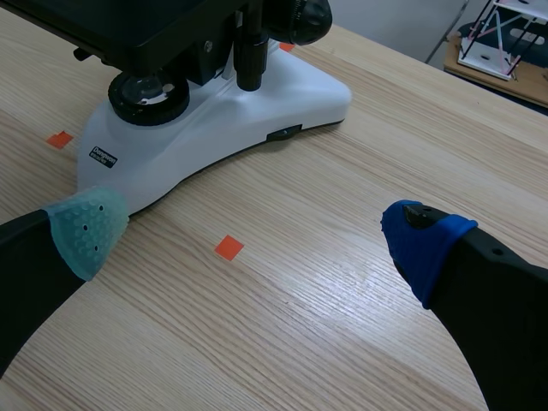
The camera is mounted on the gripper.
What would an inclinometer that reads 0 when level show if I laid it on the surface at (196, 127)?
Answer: Approximately 41 degrees.
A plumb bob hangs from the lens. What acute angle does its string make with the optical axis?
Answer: Approximately 31 degrees.
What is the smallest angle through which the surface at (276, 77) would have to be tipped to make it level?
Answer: Approximately 14 degrees.
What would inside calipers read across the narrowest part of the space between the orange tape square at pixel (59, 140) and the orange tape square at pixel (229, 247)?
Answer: Approximately 0.20 m.
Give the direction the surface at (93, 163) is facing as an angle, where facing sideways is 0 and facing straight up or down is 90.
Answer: Approximately 63 degrees.
